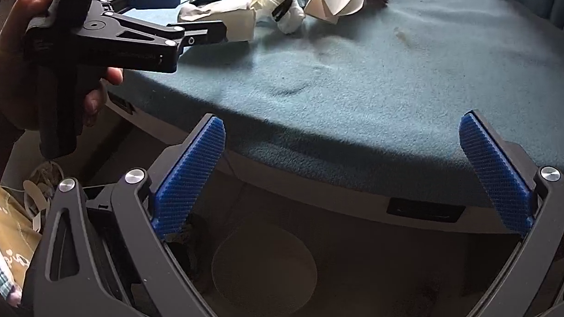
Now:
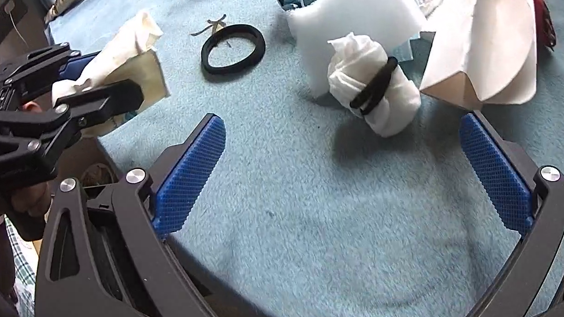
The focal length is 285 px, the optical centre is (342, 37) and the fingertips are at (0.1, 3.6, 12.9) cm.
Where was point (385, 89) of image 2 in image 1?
[288, 7]
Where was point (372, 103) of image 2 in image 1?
[282, 13]
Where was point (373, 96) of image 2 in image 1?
[282, 9]
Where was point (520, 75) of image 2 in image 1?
[353, 1]
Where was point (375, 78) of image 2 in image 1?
[284, 1]
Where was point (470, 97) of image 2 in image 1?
[328, 13]
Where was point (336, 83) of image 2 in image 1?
[267, 0]
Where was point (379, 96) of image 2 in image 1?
[286, 10]
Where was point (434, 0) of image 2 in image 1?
out of view
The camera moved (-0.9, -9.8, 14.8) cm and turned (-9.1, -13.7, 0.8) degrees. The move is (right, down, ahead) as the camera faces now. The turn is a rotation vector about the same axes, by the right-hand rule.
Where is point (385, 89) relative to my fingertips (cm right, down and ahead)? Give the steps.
Same point in image 1: (288, 7)
Lens distortion: small
With the camera's turn undone = (288, 7) rotated by (9.1, 13.7, -0.8) degrees = (356, -39)
Disparity in y = -39 - 89 = -128 px
Pixels from centre = -39 - 37 = -76 px
Depth = (focal length · move down - pixels from centre · move ahead) / disparity = (285 · (-9.8) - (-76) · 14.8) / (-128) = (-2793 - (-1124.8)) / (-128) = -1668.2 / (-128) = 13.0 cm
Right of the camera = (x - centre x) · depth / focal length = (385 - 342) · 13.0 / 285 = 2.0 cm
Down from the camera = (y - centre y) · depth / focal length = (89 - 37) · 13.0 / 285 = 2.4 cm
From the fingertips = (right, down, depth) - fingertips = (2.0, 2.4, 13.0) - (0.1, 3.6, 12.9) = (1.9, -1.2, 0.1) cm
If I closed now, would that point be between the fingertips? maybe
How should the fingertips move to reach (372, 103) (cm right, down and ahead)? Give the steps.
Same point in image 1: (282, 13)
Lens distortion: small
With the camera's turn undone = (282, 13) rotated by (9.1, 13.7, -0.8) degrees = (350, -32)
Disparity in y = -32 - 103 = -135 px
Pixels from centre = -32 - 37 = -69 px
Depth = (focal length · move down - pixels from centre · move ahead) / disparity = (285 · (-9.8) - (-69) · 14.8) / (-135) = (-2793 - (-1021.2)) / (-135) = -1771.8 / (-135) = 13.1 cm
Right of the camera = (x - centre x) · depth / focal length = (372 - 342) · 13.1 / 285 = 1.4 cm
Down from the camera = (y - centre y) · depth / focal length = (103 - 37) · 13.1 / 285 = 3.0 cm
From the fingertips = (right, down, depth) - fingertips = (1.4, 3.0, 13.1) - (0.1, 3.6, 12.9) = (1.3, -0.6, 0.2) cm
If I closed now, would that point be between the fingertips? yes
